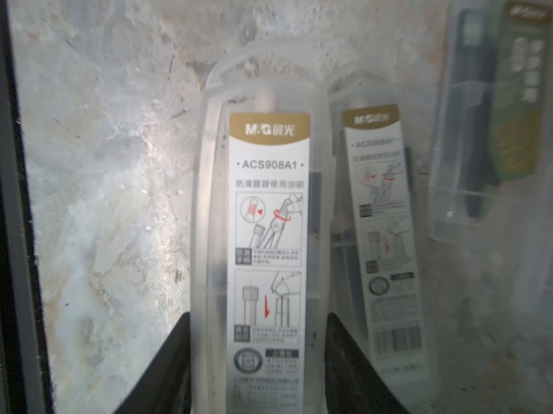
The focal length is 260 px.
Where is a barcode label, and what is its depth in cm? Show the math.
Position in the image: (393, 340)
Edges: (374, 344), (421, 337)
Apparent size = sqrt((421 - 374)^2 + (344 - 337)^2) = 48 px
True size: about 2.0 cm
Depth = focal length * true size / apparent size = 260 * 2.0 / 48 = 10.8 cm
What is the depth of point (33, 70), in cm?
12.5
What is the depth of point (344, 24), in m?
0.13
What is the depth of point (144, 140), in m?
0.12
